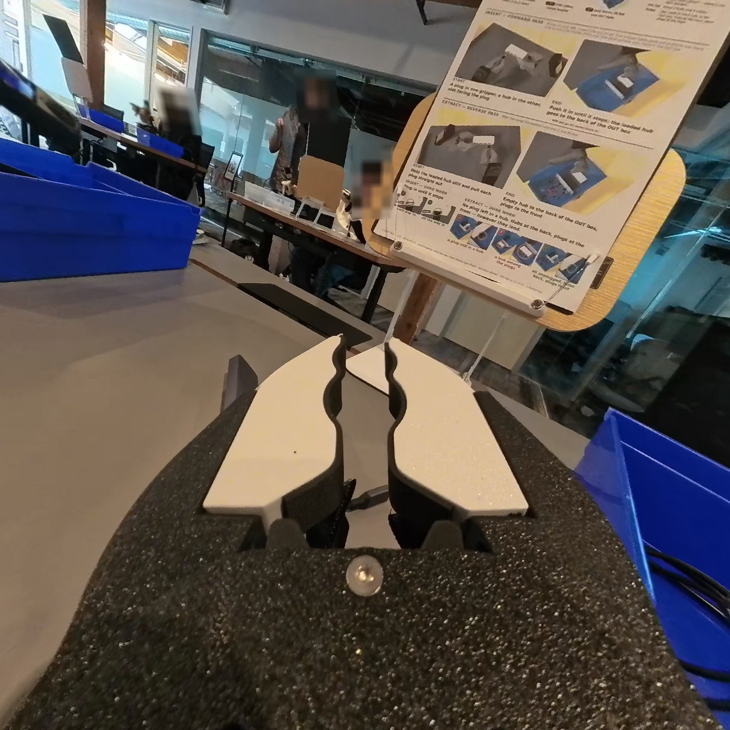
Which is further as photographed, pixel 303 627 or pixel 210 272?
pixel 210 272

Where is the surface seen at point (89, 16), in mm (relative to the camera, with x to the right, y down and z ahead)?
(-3072, -3881, 3411)

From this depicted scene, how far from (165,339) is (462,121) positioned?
458mm

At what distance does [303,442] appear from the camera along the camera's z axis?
0.076 metres

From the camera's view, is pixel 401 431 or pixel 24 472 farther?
pixel 24 472

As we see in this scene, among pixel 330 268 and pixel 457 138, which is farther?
pixel 330 268

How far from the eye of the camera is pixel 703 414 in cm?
82.4

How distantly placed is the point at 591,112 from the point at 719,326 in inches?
33.23

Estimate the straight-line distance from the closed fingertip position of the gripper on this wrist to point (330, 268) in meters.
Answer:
2.254

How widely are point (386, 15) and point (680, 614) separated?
502.9 cm

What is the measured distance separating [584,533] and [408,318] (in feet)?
8.603

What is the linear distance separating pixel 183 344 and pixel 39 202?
0.598 feet

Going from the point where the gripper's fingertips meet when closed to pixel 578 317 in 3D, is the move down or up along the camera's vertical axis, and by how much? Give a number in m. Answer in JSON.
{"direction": "up", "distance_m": 0.047}

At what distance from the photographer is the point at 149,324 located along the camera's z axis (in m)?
0.333

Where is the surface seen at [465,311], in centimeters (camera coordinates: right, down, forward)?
(122.1, -65.1, 373.4)

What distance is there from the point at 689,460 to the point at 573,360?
13.131 feet

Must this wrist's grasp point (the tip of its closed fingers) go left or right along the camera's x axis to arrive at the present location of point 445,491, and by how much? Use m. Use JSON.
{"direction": "right", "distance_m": 0.017}

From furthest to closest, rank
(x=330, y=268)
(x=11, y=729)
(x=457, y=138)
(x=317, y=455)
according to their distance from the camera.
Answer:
(x=330, y=268)
(x=457, y=138)
(x=317, y=455)
(x=11, y=729)

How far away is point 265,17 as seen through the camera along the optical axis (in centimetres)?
388.6

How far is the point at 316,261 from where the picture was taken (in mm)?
2335

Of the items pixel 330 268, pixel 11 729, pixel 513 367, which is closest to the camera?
pixel 11 729

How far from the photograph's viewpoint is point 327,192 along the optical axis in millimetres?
1873

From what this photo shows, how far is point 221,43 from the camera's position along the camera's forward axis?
171.32 inches

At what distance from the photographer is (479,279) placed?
0.381m

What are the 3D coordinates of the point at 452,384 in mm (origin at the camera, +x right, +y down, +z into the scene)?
(28, 6, 97)

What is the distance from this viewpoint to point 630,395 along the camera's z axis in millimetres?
2628

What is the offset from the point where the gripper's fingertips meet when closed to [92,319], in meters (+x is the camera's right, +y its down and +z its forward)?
(-0.270, -0.035, 0.160)
